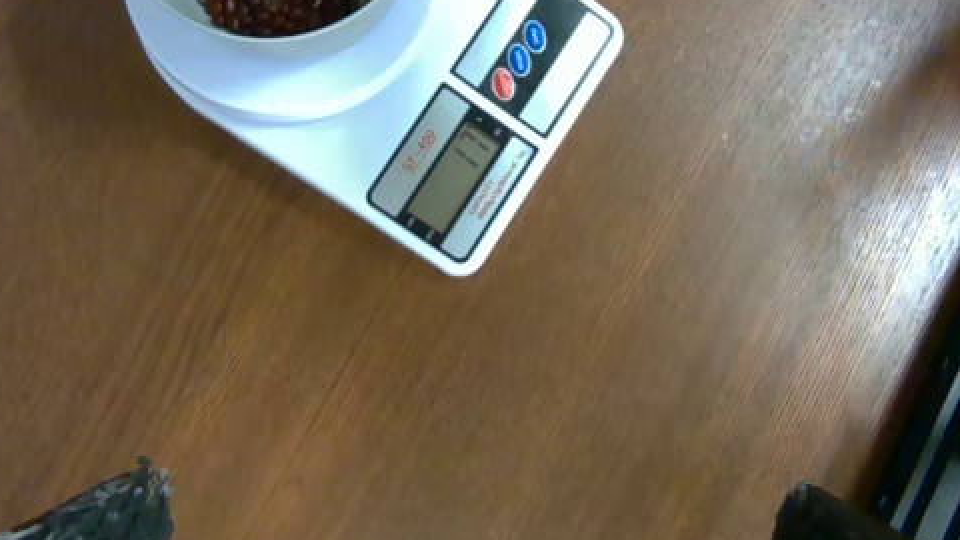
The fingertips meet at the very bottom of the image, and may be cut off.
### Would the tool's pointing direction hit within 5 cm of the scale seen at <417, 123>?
Yes

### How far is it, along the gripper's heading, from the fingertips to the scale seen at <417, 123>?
I'd say 23.6 cm.

